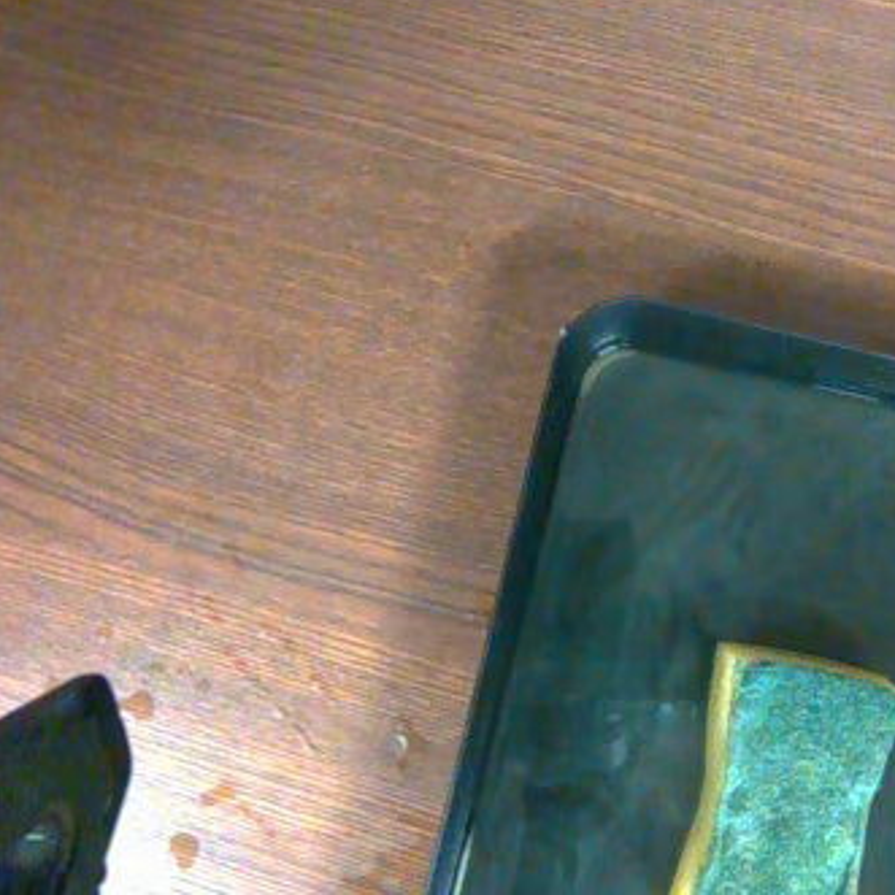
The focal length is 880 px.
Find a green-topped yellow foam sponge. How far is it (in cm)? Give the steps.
Location: (804, 723)
Edges: (707, 769), (872, 799)
Apparent span = sqrt((872 - 707)^2 + (799 - 769)^2) = 168 px
Physical span ≈ 5.0 cm
Depth = focal length * physical span / apparent span = 880 * 5.0 / 168 = 26.2 cm
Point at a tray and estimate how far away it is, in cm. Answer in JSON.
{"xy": [815, 498], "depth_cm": 30.6}
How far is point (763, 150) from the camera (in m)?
0.331
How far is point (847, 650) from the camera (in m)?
0.297
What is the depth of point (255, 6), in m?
0.349
